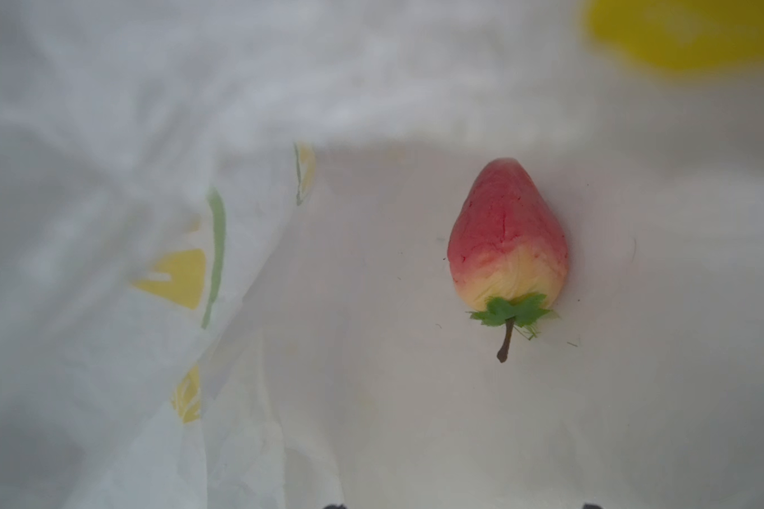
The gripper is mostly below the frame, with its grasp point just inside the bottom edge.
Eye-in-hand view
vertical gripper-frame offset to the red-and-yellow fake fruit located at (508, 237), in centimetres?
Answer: 3.7 cm up
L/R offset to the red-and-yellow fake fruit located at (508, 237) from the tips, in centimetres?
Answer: 3.5 cm right
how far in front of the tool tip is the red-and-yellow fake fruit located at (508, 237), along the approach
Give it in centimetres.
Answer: About 8.8 cm
